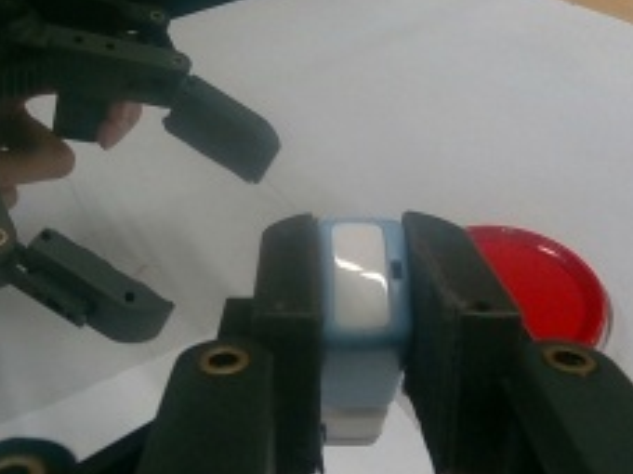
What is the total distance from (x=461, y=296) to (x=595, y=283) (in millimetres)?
177

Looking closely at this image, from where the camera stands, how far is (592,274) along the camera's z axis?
232 mm

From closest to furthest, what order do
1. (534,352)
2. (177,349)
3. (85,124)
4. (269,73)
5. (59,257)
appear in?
(534,352)
(59,257)
(85,124)
(177,349)
(269,73)

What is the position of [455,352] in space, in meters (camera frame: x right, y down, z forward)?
(0.017, 0.014, 0.073)

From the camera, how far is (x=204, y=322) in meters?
0.252

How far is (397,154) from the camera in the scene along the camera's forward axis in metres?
0.332

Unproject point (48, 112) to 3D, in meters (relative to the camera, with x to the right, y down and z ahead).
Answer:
(-0.181, -0.084, 0.405)

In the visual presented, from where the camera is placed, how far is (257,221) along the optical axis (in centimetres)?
30.0

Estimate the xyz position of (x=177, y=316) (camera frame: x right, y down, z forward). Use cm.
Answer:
(-5.9, 3.4, 25.6)

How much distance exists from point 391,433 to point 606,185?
0.568 feet

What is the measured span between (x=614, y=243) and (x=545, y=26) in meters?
0.232

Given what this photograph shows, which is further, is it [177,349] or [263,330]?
[177,349]

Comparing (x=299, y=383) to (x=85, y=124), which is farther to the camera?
(x=85, y=124)

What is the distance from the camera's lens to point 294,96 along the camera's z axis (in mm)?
392

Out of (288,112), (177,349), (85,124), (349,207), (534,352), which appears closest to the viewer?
(534,352)

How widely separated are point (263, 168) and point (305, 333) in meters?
0.148

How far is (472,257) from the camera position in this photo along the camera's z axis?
0.086m

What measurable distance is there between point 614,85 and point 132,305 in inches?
12.97

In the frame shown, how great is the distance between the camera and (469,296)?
75 millimetres

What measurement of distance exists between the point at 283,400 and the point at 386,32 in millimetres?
419

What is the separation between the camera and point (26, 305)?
26.8 centimetres

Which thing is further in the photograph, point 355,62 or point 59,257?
point 355,62

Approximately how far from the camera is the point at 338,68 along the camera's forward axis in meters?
0.415
